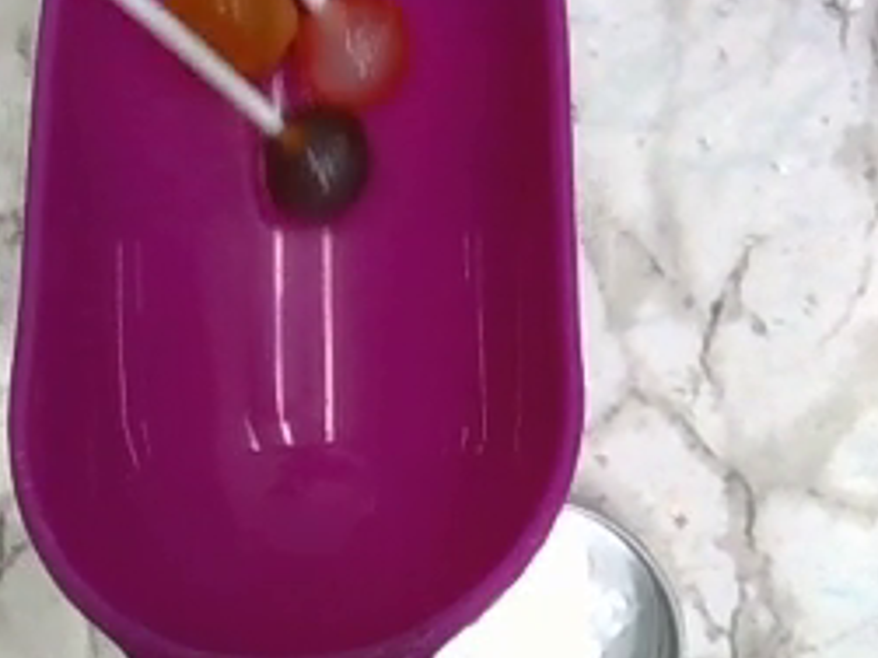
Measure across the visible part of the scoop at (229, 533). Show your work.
Real size ≈ 4.8 cm
Endpoints: (33, 533), (543, 533)
Size in pixels = 543 - 33 = 510 px
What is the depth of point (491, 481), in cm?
14.3
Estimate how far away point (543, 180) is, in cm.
14.4
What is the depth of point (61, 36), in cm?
15.0
